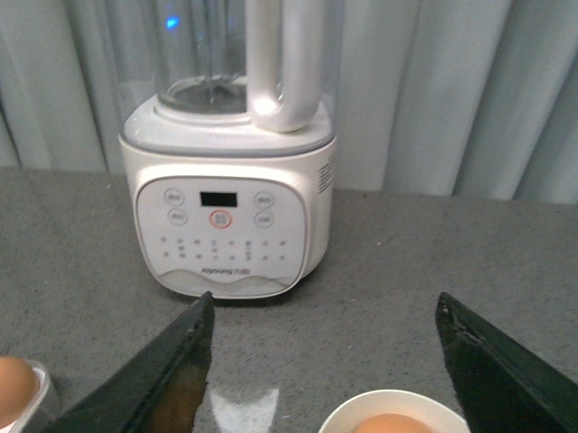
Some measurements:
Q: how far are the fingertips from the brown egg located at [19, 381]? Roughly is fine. approximately 26 cm
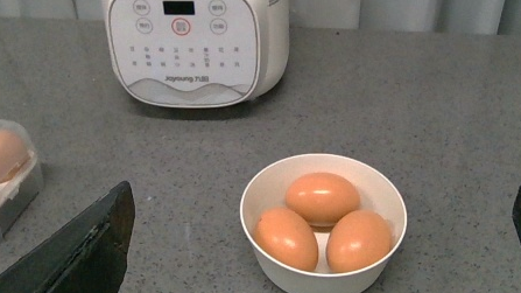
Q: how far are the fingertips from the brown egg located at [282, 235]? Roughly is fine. approximately 23 cm
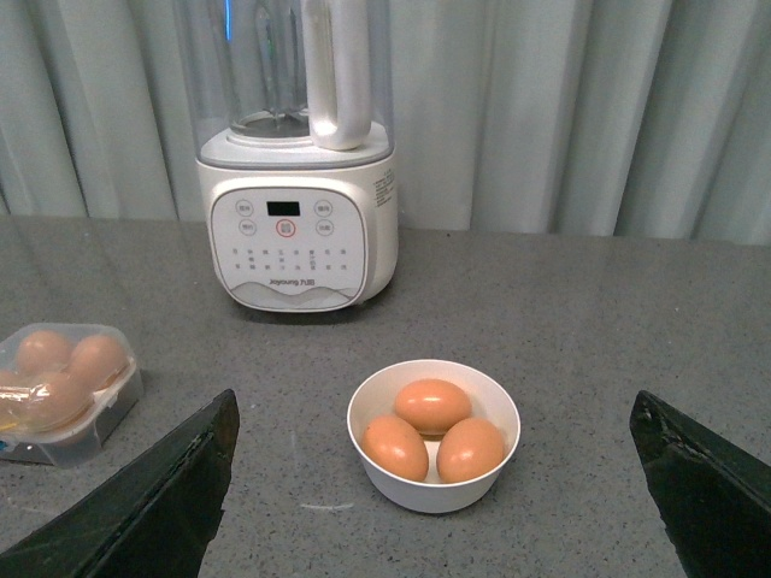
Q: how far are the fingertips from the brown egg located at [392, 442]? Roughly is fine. approximately 23 cm
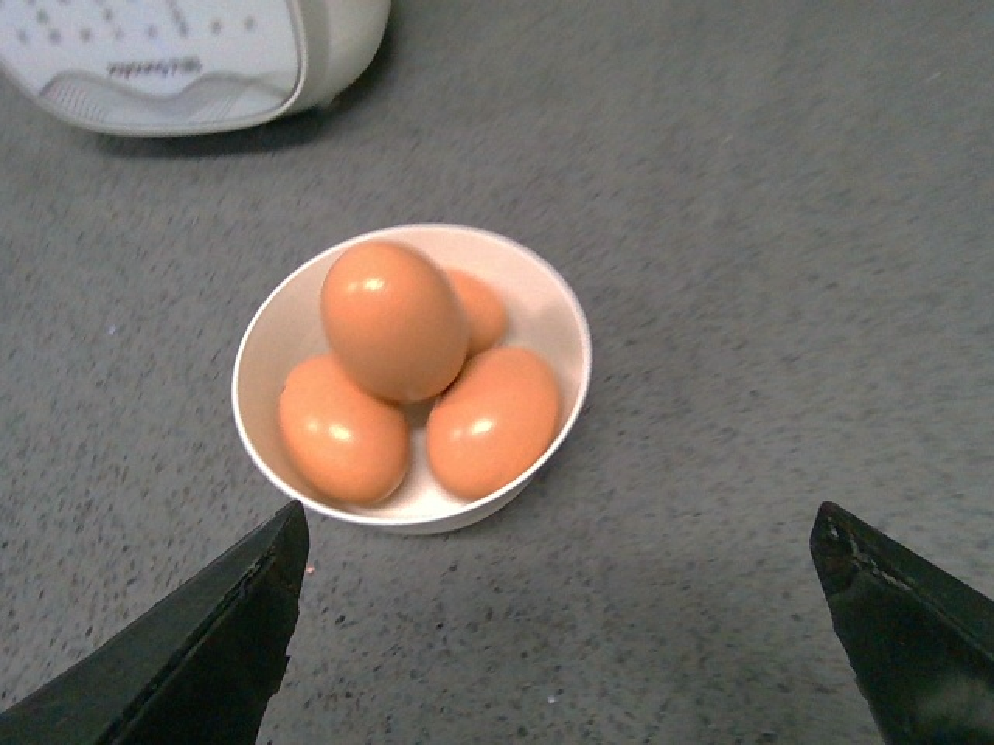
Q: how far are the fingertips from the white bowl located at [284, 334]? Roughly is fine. approximately 16 cm
